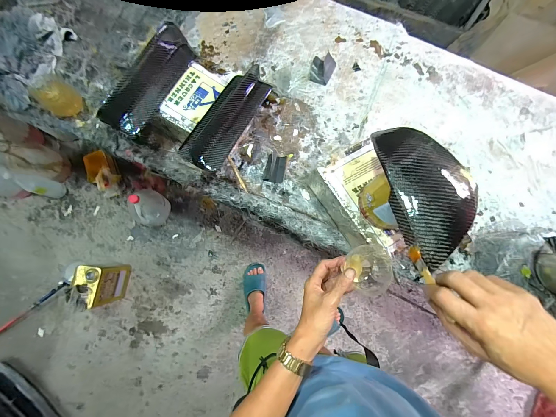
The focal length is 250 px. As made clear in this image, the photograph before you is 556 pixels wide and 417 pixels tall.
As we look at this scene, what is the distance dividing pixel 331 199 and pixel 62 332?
135.6cm

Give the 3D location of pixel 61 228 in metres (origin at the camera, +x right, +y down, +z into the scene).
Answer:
(-1.048, 0.095, 1.229)

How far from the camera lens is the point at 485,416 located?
1217 mm

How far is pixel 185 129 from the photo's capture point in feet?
1.797

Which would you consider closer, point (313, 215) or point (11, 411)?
point (313, 215)

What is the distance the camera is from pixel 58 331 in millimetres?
1139

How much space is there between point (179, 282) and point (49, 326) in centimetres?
59.7

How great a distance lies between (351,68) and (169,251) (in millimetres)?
1112

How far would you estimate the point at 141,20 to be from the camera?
70.6cm

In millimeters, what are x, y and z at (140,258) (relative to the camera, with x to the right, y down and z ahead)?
(-678, 248, 1255)

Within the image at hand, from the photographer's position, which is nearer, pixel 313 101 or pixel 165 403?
pixel 313 101

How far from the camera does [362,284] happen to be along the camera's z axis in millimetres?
425

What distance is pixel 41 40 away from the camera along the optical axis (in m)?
0.639

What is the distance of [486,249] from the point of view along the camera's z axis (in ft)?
1.863

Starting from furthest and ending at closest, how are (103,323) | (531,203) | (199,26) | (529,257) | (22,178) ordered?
(103,323), (22,178), (199,26), (531,203), (529,257)

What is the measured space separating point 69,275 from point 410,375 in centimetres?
160.3

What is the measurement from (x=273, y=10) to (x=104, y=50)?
18.80 inches

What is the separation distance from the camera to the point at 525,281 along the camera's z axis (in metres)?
0.496

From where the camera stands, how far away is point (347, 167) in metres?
0.540

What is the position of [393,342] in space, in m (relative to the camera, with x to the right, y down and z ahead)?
(0.567, 0.656, 1.245)

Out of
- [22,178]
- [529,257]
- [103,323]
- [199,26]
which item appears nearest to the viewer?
[529,257]

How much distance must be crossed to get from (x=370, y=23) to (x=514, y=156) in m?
0.536

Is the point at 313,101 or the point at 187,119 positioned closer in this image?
the point at 187,119
